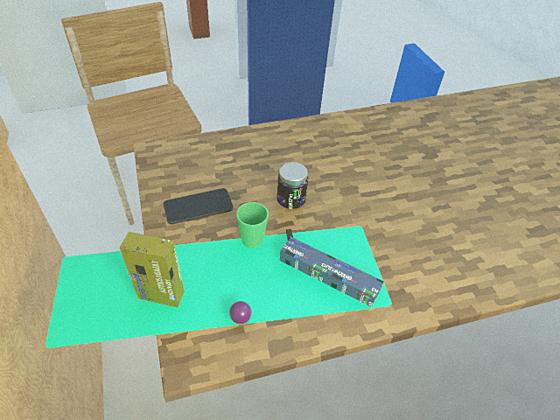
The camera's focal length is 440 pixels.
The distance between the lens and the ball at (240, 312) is 32 inches.
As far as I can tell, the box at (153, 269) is 30 inches from the camera.
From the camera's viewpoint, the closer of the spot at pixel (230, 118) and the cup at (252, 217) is the cup at (252, 217).
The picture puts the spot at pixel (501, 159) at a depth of 47 inches.
